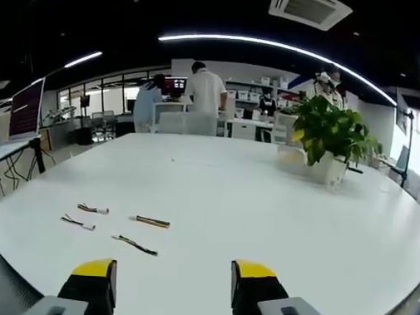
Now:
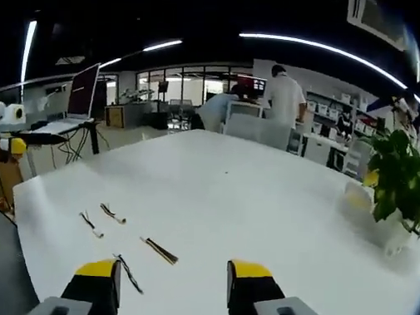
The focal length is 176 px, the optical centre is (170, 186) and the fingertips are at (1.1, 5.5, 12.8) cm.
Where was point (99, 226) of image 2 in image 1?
[86, 221]
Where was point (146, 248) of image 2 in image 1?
[139, 223]
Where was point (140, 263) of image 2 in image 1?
[140, 235]
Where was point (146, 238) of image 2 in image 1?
[136, 216]
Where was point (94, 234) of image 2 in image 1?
[85, 229]
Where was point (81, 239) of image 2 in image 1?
[73, 236]
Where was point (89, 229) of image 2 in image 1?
[77, 227]
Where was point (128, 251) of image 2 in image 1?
[124, 230]
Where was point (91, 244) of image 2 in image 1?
[85, 237]
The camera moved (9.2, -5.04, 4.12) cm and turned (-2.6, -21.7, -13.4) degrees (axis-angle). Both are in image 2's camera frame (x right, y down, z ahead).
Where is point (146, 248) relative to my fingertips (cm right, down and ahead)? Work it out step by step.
In image 1: (139, 223)
Lens distortion: small
Corrected for the turn = (139, 223) rotated by (2.6, 21.7, 13.4) degrees = (199, 214)
Disparity in x = 199 - 146 = 53 px
Pixels from centre = 199 - 170 = 29 px
Depth = (focal length * move right - pixels from centre * move ahead) / disparity = (176 * 9.2 - 29 * 4.12) / 53 = (1619.2 - 119.48) / 53 = 1499.72 / 53 = 28.3 cm
Right of the camera: about -4.0 cm
Down from the camera: about 10.5 cm
From the fingertips = (right, down, depth) - fingertips = (-4.0, 10.5, 28.3) - (1.1, 5.5, 12.8) = (-5.1, 5.0, 15.5) cm
Between the fingers? no
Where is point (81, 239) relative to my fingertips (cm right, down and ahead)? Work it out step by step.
In image 1: (73, 236)
Lens distortion: large, but it mostly cancels out here
Corrected for the turn = (73, 236) rotated by (2.6, 21.7, 13.4) degrees = (141, 208)
Disparity in x = 141 - 81 = 60 px
Pixels from centre = 141 - 170 = -29 px
Depth = (focal length * move right - pixels from centre * move ahead) / disparity = (176 * 9.2 - (-29) * 4.12) / 60 = (1619.2 - (-119.48)) / 60 = 1738.68 / 60 = 29.0 cm
Right of the camera: about -16.8 cm
Down from the camera: about 10.1 cm
From the fingertips = (right, down, depth) - fingertips = (-16.8, 10.1, 29.0) - (1.1, 5.5, 12.8) = (-17.9, 4.6, 16.2) cm
Between the fingers? no
